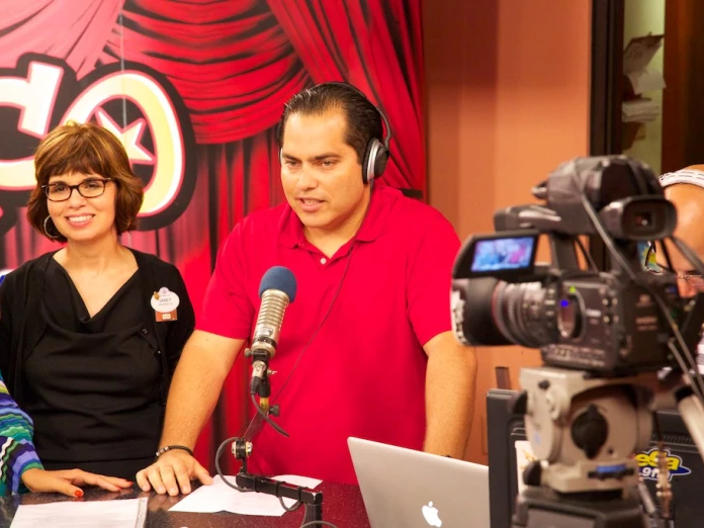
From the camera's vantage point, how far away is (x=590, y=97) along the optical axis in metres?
3.92

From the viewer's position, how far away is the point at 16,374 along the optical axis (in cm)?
269

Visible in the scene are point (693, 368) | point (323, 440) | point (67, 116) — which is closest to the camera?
point (693, 368)

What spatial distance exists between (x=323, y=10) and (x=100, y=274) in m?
1.46

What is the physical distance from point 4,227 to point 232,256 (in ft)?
3.69

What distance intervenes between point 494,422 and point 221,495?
937 mm

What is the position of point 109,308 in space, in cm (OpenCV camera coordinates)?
(-70, 13, 278)

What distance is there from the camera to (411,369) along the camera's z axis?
100 inches

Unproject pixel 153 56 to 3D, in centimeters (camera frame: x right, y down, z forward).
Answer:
(-73, -76, 352)

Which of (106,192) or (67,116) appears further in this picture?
(67,116)

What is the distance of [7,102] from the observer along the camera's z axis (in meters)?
3.35

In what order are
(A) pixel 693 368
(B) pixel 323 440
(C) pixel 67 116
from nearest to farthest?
(A) pixel 693 368
(B) pixel 323 440
(C) pixel 67 116

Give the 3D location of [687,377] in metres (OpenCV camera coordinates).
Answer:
(0.39, 0.13, 1.11)

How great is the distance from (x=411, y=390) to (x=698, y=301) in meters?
1.46

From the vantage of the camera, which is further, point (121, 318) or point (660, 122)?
point (660, 122)

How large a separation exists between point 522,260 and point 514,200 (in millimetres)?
2950

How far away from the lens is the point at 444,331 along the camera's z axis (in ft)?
8.02

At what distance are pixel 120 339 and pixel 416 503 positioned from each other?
4.32ft

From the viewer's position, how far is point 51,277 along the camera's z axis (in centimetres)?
282

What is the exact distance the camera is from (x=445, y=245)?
2555mm

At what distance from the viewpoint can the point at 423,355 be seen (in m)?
2.57

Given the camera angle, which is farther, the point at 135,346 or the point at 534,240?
the point at 135,346

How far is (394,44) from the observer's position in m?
3.82
